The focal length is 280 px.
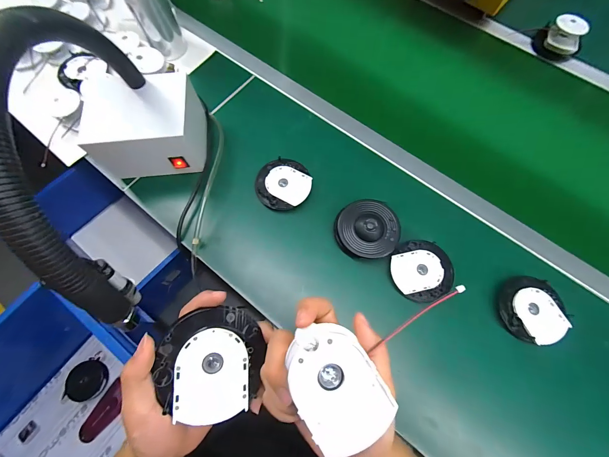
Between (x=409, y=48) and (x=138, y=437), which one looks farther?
(x=409, y=48)

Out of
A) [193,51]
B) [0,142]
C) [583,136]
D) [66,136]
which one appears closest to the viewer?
[0,142]

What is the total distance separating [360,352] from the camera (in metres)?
0.20

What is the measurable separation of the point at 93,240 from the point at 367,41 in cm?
126.8

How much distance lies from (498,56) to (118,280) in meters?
0.95

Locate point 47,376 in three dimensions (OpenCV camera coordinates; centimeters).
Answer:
(-74.0, 42.7, 79.9)

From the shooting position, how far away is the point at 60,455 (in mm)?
724

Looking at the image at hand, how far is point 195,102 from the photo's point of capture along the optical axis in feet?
1.56

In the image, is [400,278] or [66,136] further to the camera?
[66,136]

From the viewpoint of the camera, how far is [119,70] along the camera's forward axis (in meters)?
0.40

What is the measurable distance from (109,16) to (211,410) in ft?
2.78

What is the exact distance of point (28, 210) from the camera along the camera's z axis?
0.20 m

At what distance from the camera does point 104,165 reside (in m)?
0.46

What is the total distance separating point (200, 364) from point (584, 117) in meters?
0.94

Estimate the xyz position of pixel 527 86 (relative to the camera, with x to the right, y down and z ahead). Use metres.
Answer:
(0.553, -0.353, 0.688)

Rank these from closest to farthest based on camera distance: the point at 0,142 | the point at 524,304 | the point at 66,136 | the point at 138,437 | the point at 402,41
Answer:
the point at 0,142 < the point at 138,437 < the point at 524,304 < the point at 66,136 < the point at 402,41

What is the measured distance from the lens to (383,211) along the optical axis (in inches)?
17.22

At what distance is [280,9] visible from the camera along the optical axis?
0.92 m

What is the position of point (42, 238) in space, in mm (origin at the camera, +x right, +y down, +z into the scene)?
(-197, 7, 208)

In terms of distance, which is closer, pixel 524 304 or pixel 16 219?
pixel 16 219

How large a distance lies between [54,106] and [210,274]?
43.5 centimetres

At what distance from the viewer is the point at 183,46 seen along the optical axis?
1.977ft

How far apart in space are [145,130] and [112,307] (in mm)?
261
